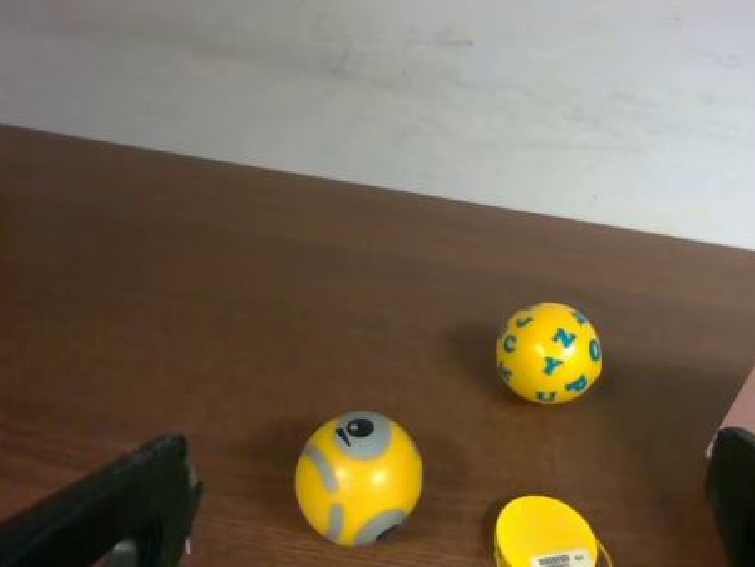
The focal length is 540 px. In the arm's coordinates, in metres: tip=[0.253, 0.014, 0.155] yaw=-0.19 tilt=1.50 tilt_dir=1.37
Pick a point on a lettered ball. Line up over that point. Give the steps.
Lettered ball: at (547, 351)
Going straight down, the gripper lands: below the picture
Offset right in the picture ~ 0.073 m
Offset up in the picture ~ 0.186 m
Picture right, in the arm's axes = (cos(yaw), sin(yaw)) = (cos(-0.19), sin(-0.19)) = (0.982, -0.189)
Picture up, in the arm's axes = (-sin(yaw), cos(yaw)) = (0.189, 0.982)
Move = offset right * picture right + offset up * picture up = 0.073 * (0.982, -0.189) + 0.186 * (0.189, 0.982) = (0.107, 0.169) m
Goal = tip + move = (0.253, 0.014) + (0.107, 0.169) = (0.360, 0.183) m
Length of the move = sqrt(0.107**2 + 0.169**2) = 0.200 m
Lined up to begin with (within 0.02 m)? 0.200 >= 0.02, so no
